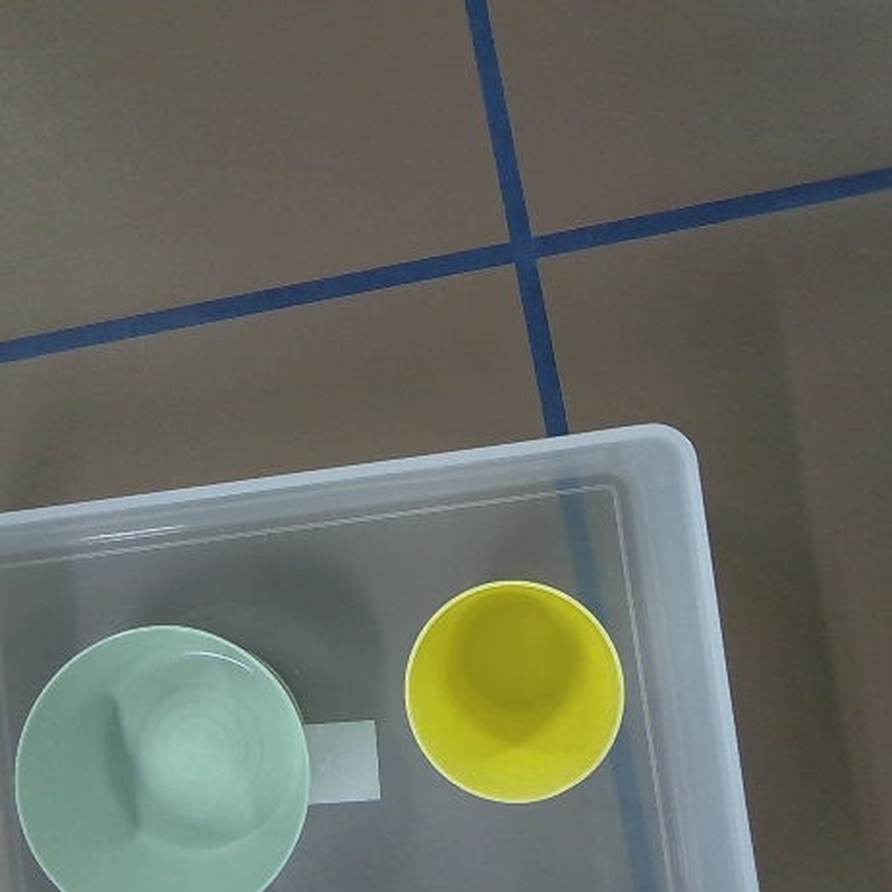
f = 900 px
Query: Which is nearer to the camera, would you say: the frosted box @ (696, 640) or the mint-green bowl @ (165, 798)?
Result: That would be the frosted box.
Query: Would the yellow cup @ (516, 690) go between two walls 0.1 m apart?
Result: yes
